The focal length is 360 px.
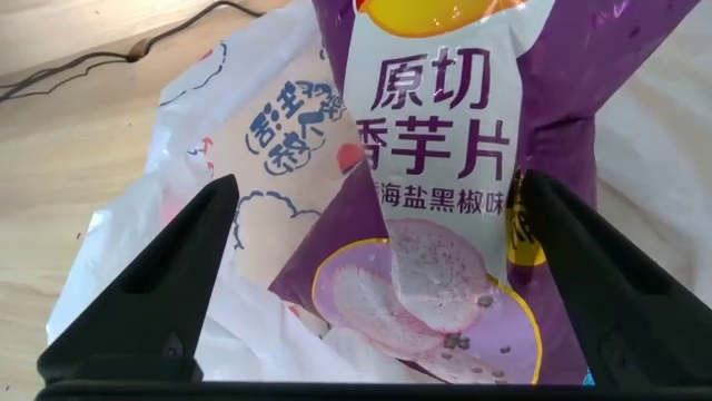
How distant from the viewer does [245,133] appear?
25.7 centimetres

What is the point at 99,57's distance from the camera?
0.539m

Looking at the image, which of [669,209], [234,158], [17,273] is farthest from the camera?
[17,273]

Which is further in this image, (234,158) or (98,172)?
(98,172)

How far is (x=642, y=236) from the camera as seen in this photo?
20.2 cm

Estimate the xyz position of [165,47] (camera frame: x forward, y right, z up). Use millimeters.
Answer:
(488, -256, 203)

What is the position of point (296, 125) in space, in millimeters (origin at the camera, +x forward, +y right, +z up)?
(293, -48, 59)

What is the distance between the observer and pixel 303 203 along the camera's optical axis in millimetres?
275

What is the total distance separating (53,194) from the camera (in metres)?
0.411

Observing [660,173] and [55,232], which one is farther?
[55,232]

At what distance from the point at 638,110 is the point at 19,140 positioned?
685 mm

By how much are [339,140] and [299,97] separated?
0.047 metres

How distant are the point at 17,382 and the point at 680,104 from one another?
0.509 m

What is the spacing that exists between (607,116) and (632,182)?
0.143 feet

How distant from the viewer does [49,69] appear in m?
0.571

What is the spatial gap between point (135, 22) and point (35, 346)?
42.0 centimetres

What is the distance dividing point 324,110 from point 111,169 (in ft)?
0.867

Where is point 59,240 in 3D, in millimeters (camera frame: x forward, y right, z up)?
(370, -302, -42)

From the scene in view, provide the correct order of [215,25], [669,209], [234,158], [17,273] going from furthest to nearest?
1. [215,25]
2. [17,273]
3. [234,158]
4. [669,209]

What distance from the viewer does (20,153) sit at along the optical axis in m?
0.479

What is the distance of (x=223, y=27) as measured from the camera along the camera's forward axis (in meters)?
0.464

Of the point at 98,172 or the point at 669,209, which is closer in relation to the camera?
the point at 669,209

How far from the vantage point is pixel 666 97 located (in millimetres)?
202
